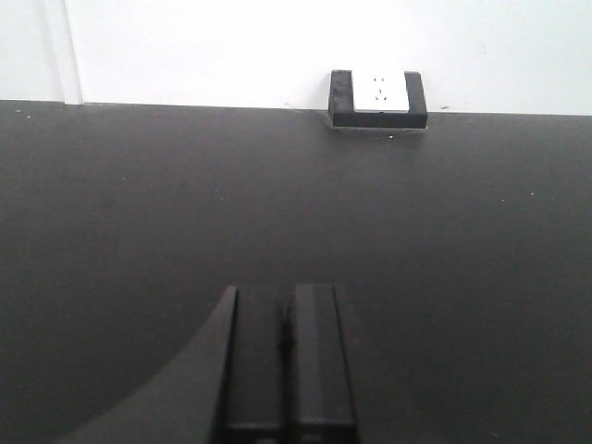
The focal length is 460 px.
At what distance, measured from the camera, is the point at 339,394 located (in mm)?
78

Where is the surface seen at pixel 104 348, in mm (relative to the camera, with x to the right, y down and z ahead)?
(-116, 97, 301)

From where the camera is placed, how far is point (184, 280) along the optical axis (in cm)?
36.4

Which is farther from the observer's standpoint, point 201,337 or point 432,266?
point 432,266

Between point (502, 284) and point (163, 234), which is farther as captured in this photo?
point (163, 234)

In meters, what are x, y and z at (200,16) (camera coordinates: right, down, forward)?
(-0.125, -0.282, 0.699)

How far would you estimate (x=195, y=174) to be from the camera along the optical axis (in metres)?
0.54

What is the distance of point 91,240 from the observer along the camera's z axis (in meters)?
0.41

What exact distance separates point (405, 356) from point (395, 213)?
0.20 meters

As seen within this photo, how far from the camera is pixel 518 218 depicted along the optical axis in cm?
47.0

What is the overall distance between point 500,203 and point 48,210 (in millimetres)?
471

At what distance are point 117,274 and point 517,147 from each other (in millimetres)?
561

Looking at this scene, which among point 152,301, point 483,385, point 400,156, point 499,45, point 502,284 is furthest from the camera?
point 499,45

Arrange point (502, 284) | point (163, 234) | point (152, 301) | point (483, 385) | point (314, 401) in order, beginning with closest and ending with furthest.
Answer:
point (314, 401), point (483, 385), point (152, 301), point (502, 284), point (163, 234)

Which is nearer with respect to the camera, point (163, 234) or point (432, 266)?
point (432, 266)

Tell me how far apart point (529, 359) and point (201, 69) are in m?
0.62

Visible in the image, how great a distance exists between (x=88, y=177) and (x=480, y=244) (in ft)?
1.38

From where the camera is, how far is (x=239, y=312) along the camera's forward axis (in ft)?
0.34

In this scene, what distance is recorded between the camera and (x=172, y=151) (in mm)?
597

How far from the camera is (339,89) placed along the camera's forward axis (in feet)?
2.38

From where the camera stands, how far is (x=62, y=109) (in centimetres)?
72.0

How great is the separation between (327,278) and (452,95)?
1.737 feet

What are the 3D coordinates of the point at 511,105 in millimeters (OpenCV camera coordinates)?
(392, -163, 785)
